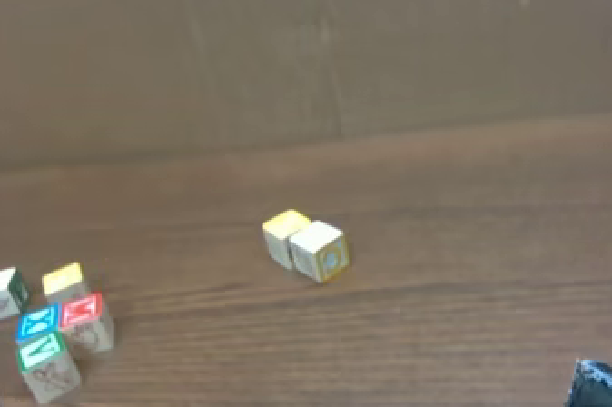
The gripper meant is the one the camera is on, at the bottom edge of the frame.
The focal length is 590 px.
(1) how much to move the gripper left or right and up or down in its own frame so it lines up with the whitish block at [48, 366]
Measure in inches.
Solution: The alignment correction needed for the whitish block at [48, 366] in the tool frame is 5.9 in left and 7.9 in down.
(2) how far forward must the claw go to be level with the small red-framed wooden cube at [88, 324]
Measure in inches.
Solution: The small red-framed wooden cube at [88, 324] is 10.1 in ahead.
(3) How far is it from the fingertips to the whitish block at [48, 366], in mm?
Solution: I'd put it at 335 mm.
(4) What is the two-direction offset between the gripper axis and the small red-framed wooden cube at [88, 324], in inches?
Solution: In the gripper's frame, pointing the fingers straight at the small red-framed wooden cube at [88, 324] calls for a shift of 5.3 in left and 7.6 in down.
